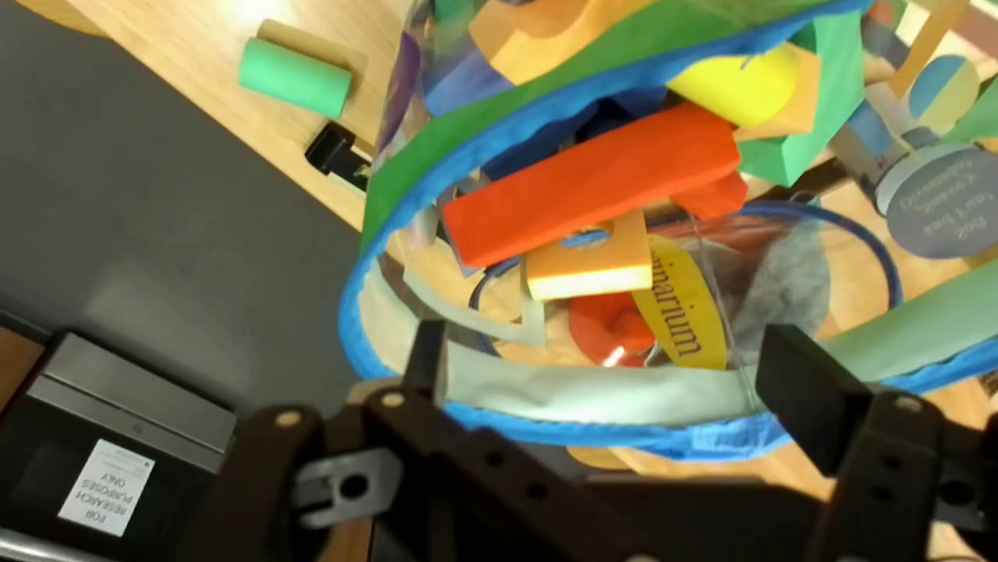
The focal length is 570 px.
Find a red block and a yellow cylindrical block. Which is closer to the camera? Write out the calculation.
Red block: pixel (592, 186), depth: about 29.6 cm
Yellow cylindrical block: pixel (741, 85), depth: about 26.3 cm
Comparison: 26.3 < 29.6
Closer: yellow cylindrical block
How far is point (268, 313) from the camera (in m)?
2.02
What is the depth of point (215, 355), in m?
2.17
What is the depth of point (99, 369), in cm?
202.2
